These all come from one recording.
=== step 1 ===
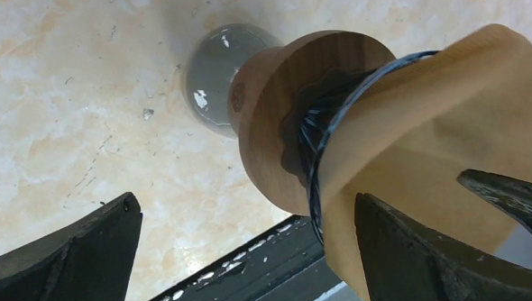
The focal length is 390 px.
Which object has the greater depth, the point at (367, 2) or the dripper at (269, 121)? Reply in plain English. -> Probably the point at (367, 2).
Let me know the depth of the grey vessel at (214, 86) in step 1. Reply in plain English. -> Roughly 12.5 inches.
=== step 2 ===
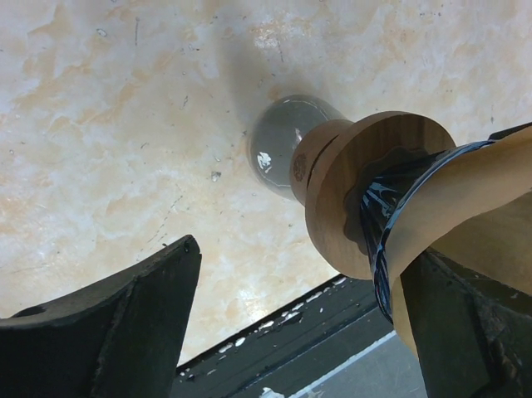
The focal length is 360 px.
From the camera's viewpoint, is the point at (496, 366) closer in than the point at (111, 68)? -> Yes.
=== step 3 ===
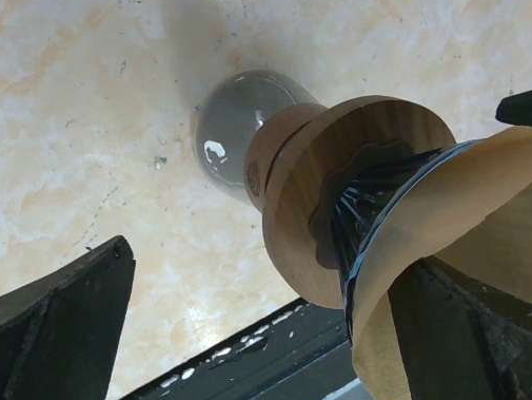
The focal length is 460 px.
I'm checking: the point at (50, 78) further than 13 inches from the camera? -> No.
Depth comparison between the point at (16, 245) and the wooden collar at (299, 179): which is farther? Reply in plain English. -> The point at (16, 245) is farther.
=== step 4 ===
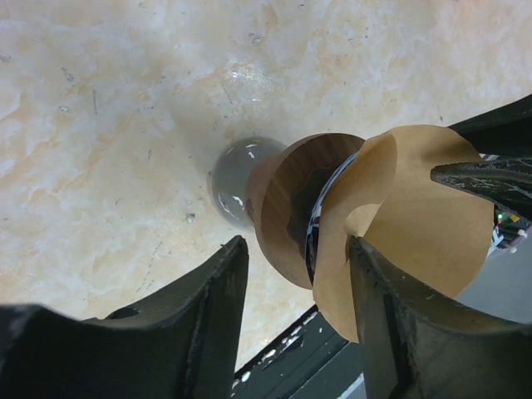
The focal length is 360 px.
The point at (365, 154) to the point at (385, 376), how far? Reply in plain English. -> 3.6 inches
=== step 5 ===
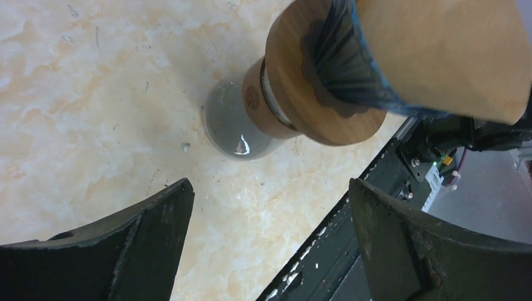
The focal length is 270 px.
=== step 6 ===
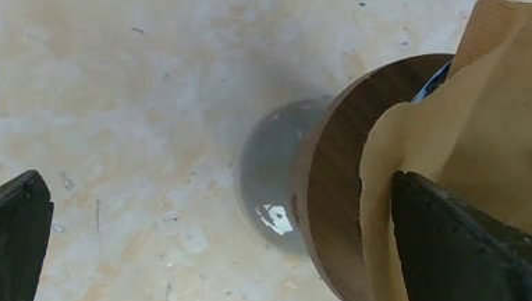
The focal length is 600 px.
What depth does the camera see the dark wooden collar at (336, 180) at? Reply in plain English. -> Its depth is about 7.9 inches.
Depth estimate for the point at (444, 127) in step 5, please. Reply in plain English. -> Depth: 16.7 inches.
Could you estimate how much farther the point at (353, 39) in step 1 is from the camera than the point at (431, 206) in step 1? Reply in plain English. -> About 1.2 inches further away.
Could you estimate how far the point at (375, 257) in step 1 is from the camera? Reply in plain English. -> Around 5.0 inches.
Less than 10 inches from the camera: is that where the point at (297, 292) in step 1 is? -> No.
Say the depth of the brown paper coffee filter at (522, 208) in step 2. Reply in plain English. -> It's roughly 5.8 inches from the lens.
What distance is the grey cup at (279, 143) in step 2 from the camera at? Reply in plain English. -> Maybe 12.5 inches.
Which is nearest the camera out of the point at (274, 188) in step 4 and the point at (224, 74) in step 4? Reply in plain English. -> The point at (274, 188) in step 4, it seems.
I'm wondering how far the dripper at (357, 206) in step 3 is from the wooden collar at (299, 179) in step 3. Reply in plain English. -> Approximately 1.1 inches.
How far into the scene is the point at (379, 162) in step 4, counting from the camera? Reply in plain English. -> Maybe 5.6 inches.
